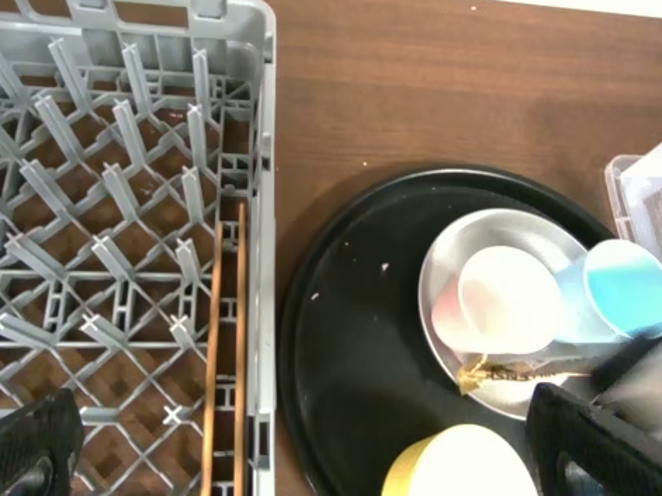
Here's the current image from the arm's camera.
Which object has the greater depth, pixel 186,346 or pixel 599,236? Reply in plain English. -> That's pixel 599,236.
Depth of pixel 463,180 from the viewer? Roughly is fine. Reply in plain English. -> It's roughly 0.45 m from the lens.
Depth of pixel 58,260 from the viewer? Roughly is fine. Reply in plain English. -> Looks like 0.36 m.
So how far away from us is pixel 182,59 in this picture? Roughly is fine. Reply in plain English. -> Approximately 0.42 m.
